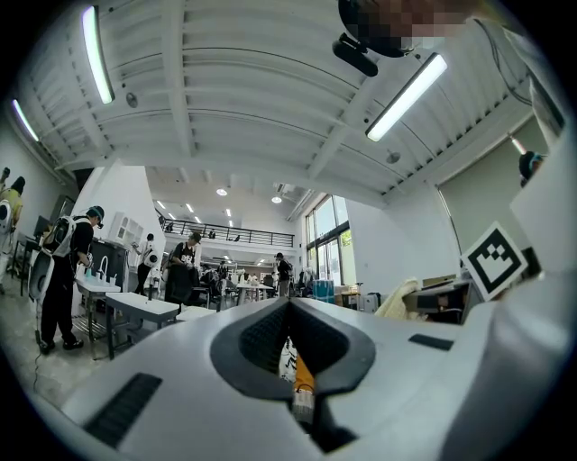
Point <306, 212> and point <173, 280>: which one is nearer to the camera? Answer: point <173, 280>
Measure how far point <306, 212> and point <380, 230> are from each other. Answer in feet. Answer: 15.9
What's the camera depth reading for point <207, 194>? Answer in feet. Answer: 22.0
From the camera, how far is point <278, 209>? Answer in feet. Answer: 25.5
